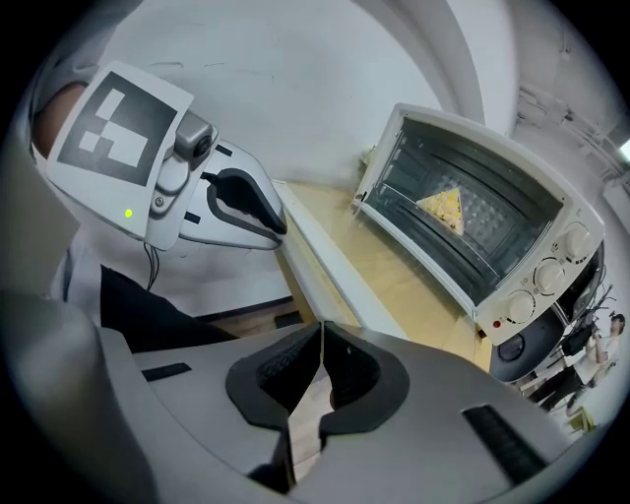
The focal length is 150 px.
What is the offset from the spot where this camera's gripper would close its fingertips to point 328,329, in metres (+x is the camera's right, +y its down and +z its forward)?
(0.013, 0.001, -0.011)

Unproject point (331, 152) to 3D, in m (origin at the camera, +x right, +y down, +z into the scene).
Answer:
(0.039, -0.313, 0.421)

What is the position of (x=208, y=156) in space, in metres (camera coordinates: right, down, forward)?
(-0.088, -0.076, 0.091)

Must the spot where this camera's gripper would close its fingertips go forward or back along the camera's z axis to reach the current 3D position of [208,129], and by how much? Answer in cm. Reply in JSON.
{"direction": "back", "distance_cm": 4.1}

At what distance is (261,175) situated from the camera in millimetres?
137

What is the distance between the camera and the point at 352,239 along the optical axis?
0.828ft

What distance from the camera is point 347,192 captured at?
52.0 cm

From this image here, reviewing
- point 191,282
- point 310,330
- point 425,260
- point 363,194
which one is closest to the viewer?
point 310,330

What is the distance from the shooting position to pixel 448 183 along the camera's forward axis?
0.212m

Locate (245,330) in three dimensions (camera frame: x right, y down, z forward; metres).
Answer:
(-0.396, 0.431, 0.701)

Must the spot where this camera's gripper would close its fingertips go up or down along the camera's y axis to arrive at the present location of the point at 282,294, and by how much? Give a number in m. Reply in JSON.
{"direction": "down", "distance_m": 0.198}

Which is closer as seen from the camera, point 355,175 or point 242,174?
point 242,174

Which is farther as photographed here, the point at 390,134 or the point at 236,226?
the point at 390,134

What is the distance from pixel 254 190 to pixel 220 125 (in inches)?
11.84

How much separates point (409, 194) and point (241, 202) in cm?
31.9

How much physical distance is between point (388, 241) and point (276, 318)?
78.0 centimetres

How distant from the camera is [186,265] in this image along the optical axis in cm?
41.6

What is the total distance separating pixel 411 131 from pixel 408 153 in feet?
0.163

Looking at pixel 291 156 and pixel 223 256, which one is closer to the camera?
pixel 291 156

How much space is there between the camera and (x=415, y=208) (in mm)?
274

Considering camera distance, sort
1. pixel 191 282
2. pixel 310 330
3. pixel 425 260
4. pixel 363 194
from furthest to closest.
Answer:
pixel 191 282 > pixel 363 194 > pixel 425 260 > pixel 310 330

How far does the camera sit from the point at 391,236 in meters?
0.315

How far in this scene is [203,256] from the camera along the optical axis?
1.418 feet

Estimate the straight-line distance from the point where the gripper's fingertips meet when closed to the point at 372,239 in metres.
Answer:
0.216

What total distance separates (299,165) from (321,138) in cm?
10.5

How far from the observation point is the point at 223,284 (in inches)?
21.98

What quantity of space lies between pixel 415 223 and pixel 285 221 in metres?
0.271
